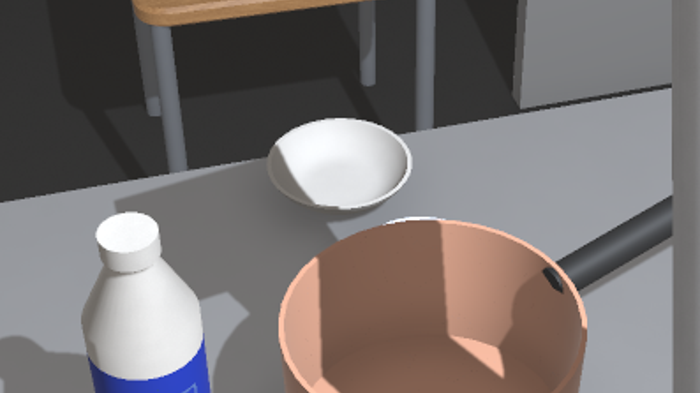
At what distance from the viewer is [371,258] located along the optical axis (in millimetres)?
904

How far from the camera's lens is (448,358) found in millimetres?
937

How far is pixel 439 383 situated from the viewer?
921mm

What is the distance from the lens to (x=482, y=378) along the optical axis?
92.3 cm

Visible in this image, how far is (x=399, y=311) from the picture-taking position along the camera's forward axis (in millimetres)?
938

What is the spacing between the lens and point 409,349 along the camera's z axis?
3.095 feet

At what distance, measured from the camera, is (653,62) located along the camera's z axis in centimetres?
269.9

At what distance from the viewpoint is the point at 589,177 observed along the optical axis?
1076 mm

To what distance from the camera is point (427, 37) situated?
2.242 m
